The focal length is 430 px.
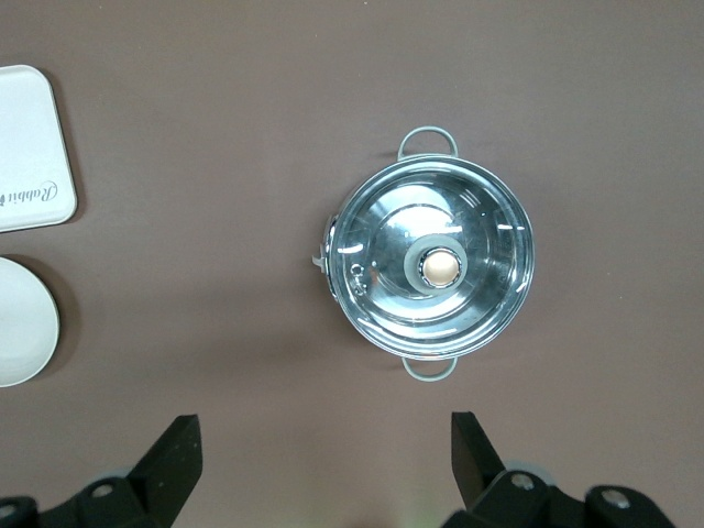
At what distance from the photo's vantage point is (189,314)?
0.64 m

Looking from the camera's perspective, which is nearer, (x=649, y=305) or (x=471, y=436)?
(x=471, y=436)

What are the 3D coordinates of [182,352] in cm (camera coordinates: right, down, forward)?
(-26.4, 13.3, 64.8)

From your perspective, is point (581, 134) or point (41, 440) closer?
point (581, 134)

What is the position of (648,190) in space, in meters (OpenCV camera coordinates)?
(0.428, -0.109, 0.614)

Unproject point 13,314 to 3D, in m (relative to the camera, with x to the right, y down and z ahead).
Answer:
(-0.509, 0.072, 0.629)

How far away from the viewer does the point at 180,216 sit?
0.62 meters

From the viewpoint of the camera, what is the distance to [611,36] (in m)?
0.59

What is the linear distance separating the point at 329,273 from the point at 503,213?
0.23 meters

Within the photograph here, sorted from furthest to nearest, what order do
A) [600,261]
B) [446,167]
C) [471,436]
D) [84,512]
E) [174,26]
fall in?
[600,261] → [174,26] → [446,167] → [471,436] → [84,512]

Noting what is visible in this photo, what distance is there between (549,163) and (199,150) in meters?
0.50

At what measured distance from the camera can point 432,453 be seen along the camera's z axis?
669 millimetres

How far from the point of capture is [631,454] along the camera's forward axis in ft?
2.20

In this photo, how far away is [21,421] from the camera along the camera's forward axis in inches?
26.05

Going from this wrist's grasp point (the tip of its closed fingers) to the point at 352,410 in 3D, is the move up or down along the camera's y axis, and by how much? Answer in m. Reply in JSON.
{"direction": "down", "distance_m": 0.166}

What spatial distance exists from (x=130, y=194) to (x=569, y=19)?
66.7 cm

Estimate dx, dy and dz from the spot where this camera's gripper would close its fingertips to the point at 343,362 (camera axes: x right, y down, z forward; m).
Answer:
(-0.006, 0.088, 0.486)

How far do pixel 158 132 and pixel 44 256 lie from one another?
25.5cm

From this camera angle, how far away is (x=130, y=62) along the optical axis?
0.59 metres

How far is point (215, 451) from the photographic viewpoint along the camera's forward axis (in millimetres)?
669

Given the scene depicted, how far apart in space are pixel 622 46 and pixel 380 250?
0.44 meters

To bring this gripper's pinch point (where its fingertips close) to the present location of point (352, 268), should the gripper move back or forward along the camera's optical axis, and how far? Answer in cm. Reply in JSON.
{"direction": "forward", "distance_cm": 36.9}

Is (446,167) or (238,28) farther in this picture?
(238,28)

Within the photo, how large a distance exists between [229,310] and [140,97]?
1.081 ft

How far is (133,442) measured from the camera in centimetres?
66.6

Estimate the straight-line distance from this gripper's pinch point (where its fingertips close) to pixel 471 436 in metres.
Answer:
0.06

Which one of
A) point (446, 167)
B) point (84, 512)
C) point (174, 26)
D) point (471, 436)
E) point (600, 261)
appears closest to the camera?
point (84, 512)
